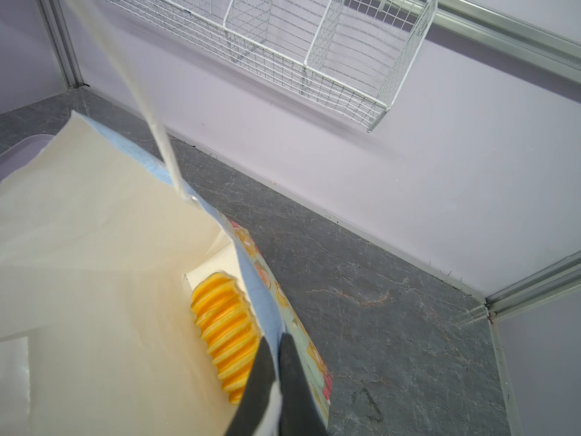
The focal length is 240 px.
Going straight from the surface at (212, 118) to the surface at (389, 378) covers 0.592 m.
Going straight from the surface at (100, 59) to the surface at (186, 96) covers 0.258 m.
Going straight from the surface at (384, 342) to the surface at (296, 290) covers 0.170 m.
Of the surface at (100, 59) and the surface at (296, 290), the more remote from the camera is the surface at (100, 59).
